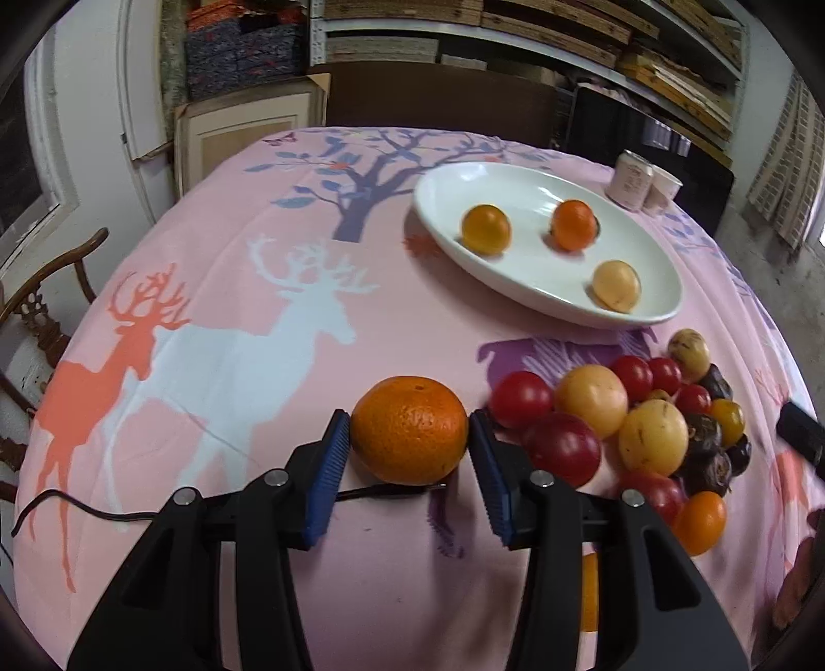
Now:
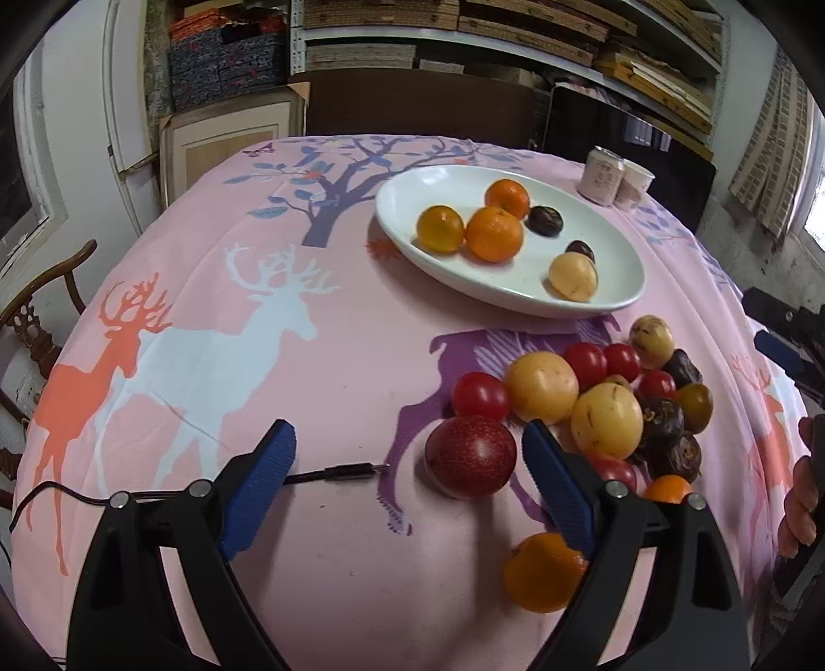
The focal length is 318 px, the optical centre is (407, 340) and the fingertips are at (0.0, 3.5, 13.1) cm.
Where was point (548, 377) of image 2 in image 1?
[602, 392]
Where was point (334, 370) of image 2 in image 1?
[375, 378]
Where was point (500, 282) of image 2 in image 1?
[547, 287]
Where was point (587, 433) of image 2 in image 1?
[636, 450]
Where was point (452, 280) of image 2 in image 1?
[499, 283]
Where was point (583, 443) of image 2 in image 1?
[632, 461]
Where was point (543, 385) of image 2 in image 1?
[596, 401]
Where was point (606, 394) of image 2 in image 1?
[657, 411]
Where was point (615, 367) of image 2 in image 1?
[657, 381]
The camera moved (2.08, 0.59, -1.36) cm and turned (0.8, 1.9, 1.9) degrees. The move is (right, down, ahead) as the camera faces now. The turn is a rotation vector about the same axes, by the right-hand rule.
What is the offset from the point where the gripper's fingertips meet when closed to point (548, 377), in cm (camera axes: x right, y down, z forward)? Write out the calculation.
In image 1: (602, 392)
Lens distortion: too large to triangulate
Estimated depth ≈ 15.2 cm
Right of the camera ≈ 7.3 cm
Down from the camera ≈ 1.9 cm
Offset = (right, down, depth) − fingertips = (7.3, 1.9, 15.2) − (0.0, 3.5, 13.1) = (7.3, -1.6, 2.1) cm
If I closed now, would that point be between the fingertips? no
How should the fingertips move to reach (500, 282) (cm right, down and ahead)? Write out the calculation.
In image 1: (547, 287)
Lens distortion: too large to triangulate
Estimated depth ≈ 23.0 cm
Right of the camera ≈ 7.0 cm
Down from the camera ≈ -4.4 cm
Offset = (right, down, depth) − fingertips = (7.0, -4.4, 23.0) − (0.0, 3.5, 13.1) = (7.0, -7.9, 9.9) cm
If I closed now, would that point be between the fingertips? no
